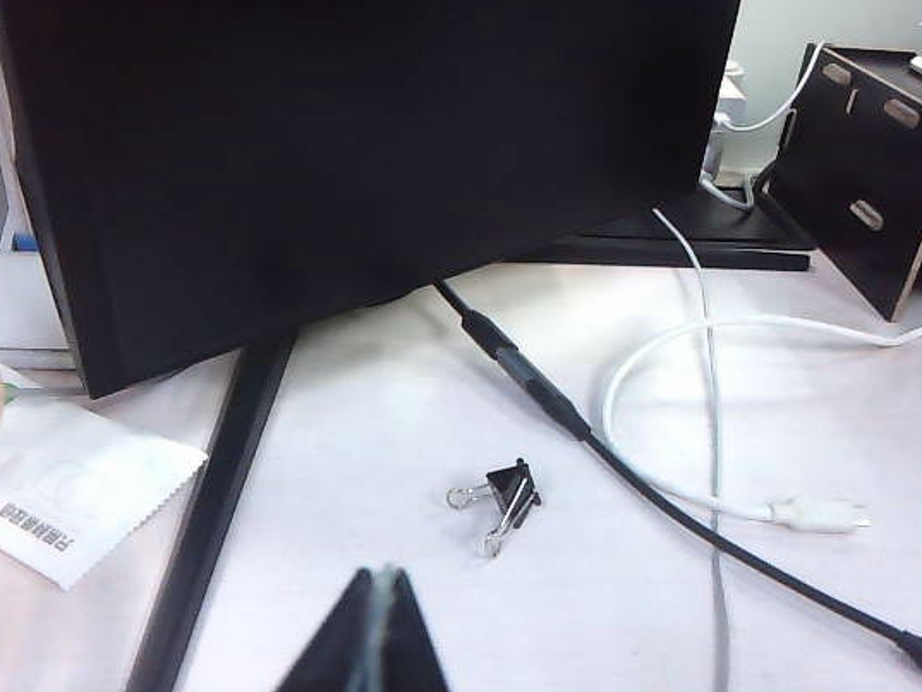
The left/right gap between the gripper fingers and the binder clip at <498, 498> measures 2.2 cm to the right.
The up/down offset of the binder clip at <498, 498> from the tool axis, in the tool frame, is 14.2 cm down.
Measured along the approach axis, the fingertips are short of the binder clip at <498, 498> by 16.1 cm.
